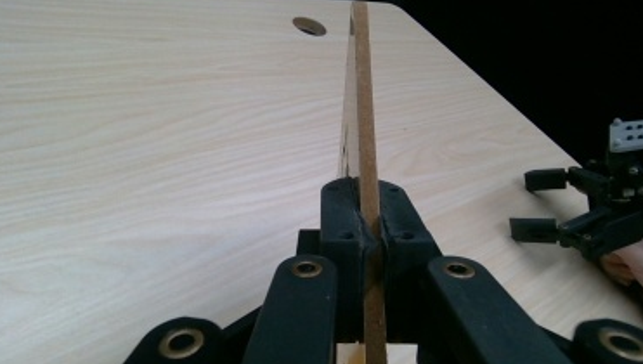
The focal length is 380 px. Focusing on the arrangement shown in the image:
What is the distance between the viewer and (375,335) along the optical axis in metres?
0.07

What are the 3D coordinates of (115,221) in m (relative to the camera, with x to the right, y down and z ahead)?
(-0.138, 0.026, 0.252)

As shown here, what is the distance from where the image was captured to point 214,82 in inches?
15.09

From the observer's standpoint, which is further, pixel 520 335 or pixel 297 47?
pixel 297 47

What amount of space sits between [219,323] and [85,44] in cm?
30.0

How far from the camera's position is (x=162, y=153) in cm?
30.2

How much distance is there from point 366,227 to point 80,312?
20.0 centimetres

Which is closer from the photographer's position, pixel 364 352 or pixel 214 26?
pixel 364 352

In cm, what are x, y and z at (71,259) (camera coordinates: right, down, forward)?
(-15.1, 4.7, 22.7)

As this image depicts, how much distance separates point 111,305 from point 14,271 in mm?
57

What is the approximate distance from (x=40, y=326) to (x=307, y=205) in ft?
0.62

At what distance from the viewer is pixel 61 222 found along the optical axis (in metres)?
0.24

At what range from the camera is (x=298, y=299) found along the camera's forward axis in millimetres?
65

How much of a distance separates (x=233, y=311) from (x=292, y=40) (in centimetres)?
36.7

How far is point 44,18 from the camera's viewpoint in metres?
0.37

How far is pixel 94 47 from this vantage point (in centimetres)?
36.2

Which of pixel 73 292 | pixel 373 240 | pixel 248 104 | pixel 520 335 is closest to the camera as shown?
pixel 520 335

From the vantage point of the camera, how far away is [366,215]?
0.09 meters

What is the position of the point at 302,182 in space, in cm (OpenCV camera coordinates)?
(-1.6, 0.1, 33.0)

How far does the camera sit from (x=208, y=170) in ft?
1.00

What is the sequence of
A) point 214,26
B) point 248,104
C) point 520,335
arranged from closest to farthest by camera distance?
point 520,335 < point 248,104 < point 214,26

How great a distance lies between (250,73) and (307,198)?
17.5 cm

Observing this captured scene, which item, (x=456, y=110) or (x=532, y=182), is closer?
(x=532, y=182)
